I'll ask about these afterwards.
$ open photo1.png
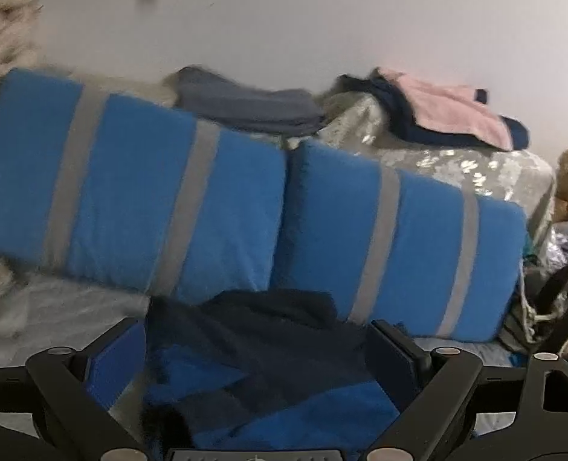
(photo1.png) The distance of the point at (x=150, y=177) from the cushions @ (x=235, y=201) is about 0.152 m.
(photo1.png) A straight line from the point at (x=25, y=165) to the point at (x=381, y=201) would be 0.633 m long.
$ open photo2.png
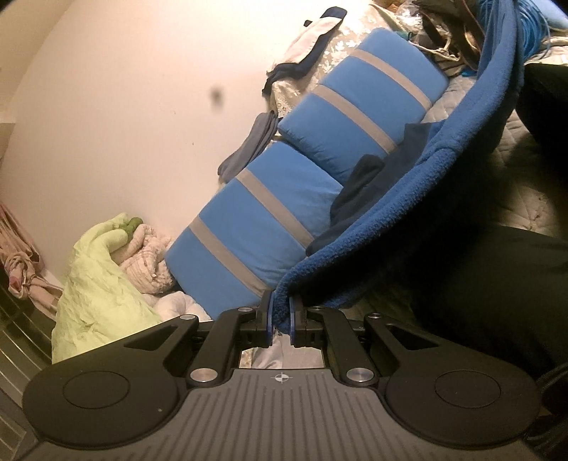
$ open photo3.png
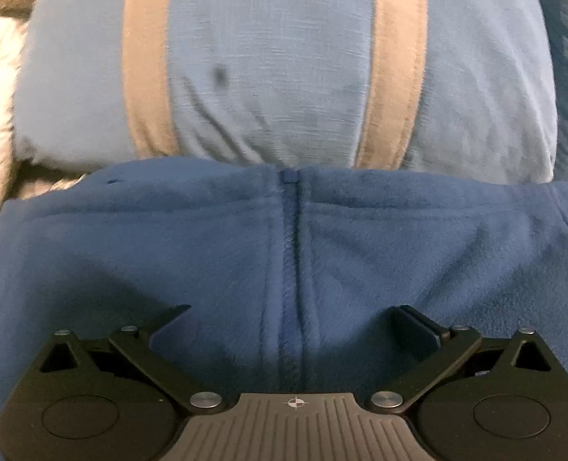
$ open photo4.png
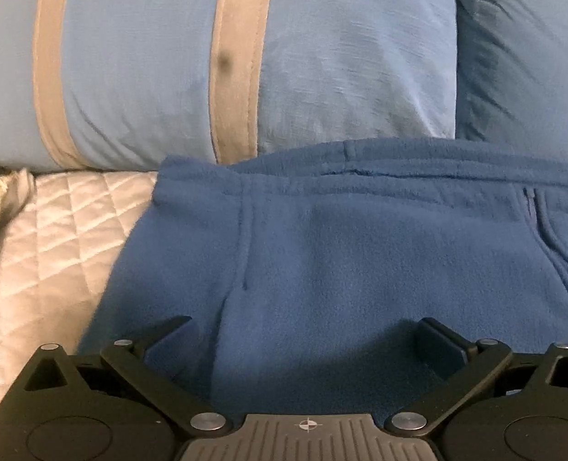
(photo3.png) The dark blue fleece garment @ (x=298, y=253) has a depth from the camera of 0.147 m.
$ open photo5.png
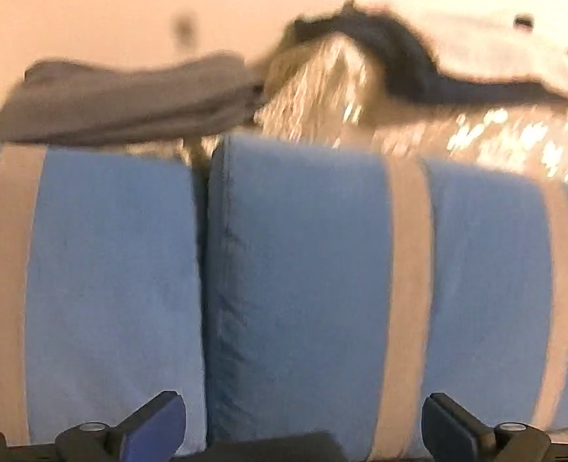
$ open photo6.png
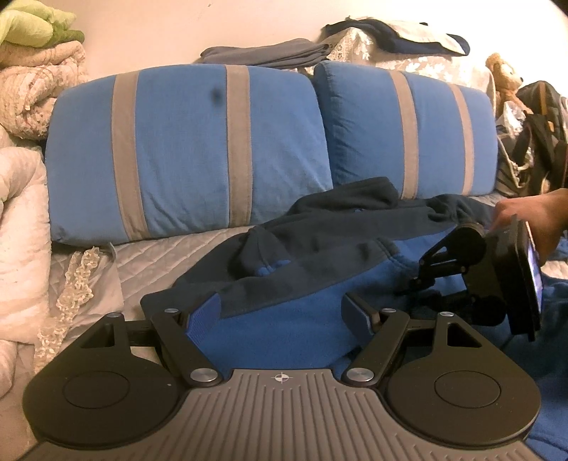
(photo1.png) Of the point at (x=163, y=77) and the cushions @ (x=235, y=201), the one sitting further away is the point at (x=163, y=77).
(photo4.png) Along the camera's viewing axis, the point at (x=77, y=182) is 0.308 m out.
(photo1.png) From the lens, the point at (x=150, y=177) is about 0.687 m away.
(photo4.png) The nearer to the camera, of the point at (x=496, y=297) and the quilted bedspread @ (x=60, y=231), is the point at (x=496, y=297).
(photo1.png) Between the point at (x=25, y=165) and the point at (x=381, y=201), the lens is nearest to the point at (x=25, y=165).
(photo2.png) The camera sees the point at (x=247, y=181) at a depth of 0.744 m.
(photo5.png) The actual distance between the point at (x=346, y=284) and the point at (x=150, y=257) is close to 0.178 m.
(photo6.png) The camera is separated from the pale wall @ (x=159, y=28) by 0.541 m.
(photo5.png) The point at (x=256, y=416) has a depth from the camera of 0.433 m.
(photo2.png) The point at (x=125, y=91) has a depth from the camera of 0.874 m.
